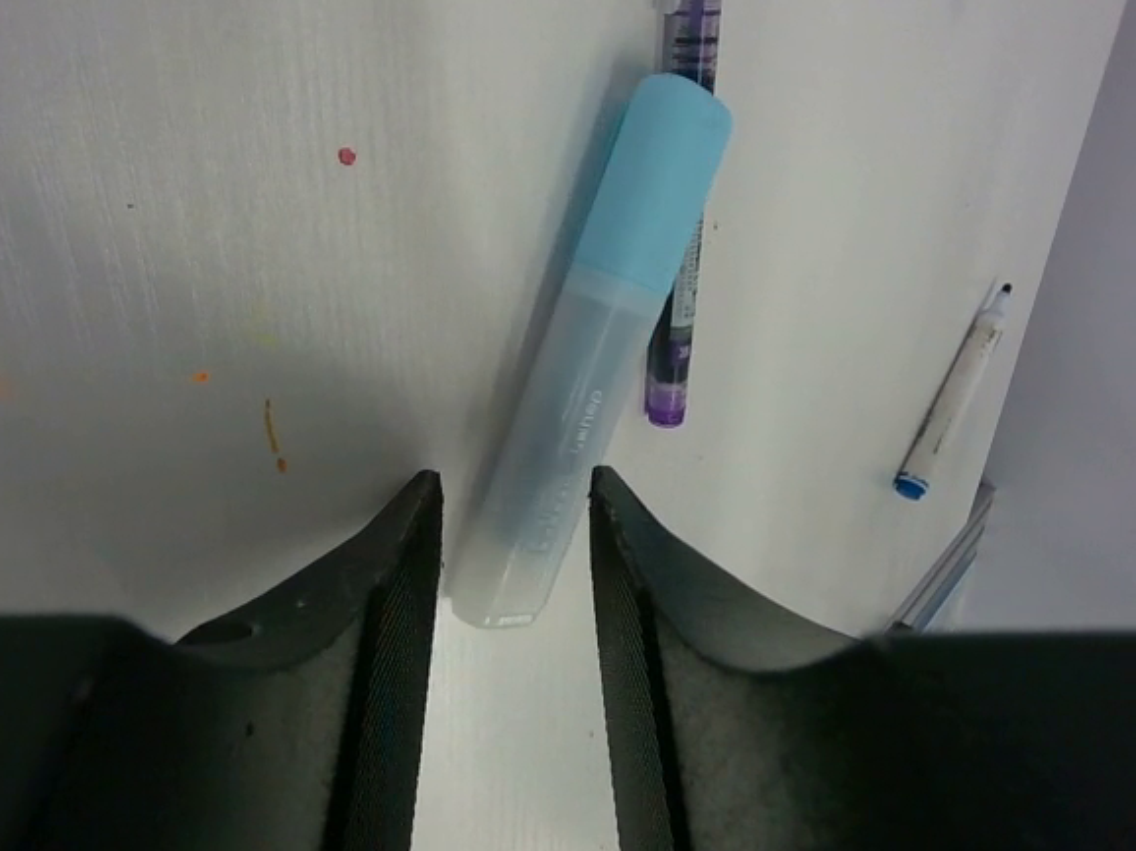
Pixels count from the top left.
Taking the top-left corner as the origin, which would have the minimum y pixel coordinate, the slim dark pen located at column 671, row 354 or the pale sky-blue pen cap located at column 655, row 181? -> The pale sky-blue pen cap.
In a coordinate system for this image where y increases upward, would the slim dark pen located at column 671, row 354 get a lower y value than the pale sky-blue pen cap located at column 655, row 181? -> Yes.
